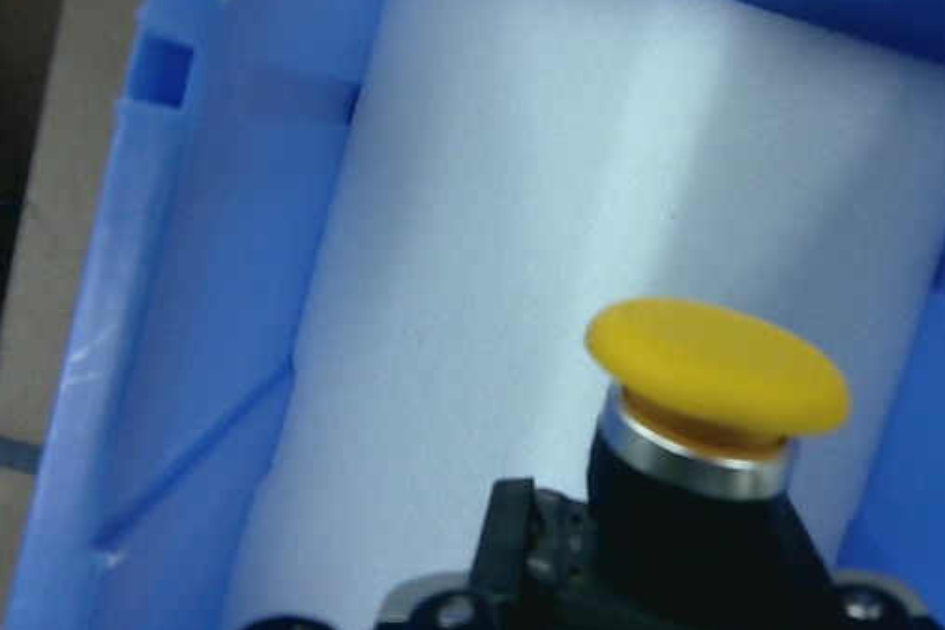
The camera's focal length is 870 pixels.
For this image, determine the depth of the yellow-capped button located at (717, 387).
The camera is 5.1 in from the yellow-capped button located at (717, 387).

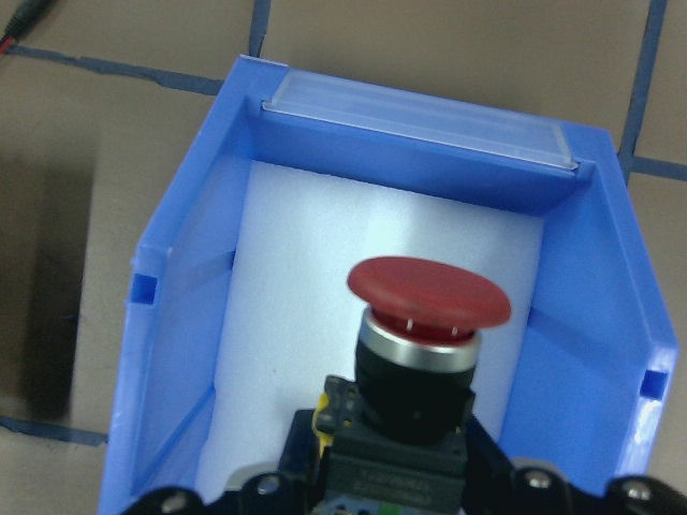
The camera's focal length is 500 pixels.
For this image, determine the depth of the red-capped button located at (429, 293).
The camera is 4.9 in from the red-capped button located at (429, 293).

